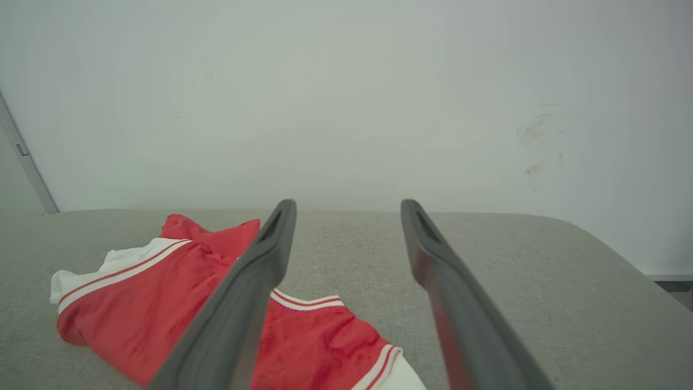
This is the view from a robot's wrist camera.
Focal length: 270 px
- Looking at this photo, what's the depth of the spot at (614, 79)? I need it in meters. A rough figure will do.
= 0.51
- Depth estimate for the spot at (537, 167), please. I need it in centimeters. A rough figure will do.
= 60
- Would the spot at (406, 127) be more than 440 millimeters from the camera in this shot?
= yes
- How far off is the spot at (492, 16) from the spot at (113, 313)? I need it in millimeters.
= 724
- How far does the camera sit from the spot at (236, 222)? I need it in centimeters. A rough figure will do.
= 45
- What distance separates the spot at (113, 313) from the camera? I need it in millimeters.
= 235
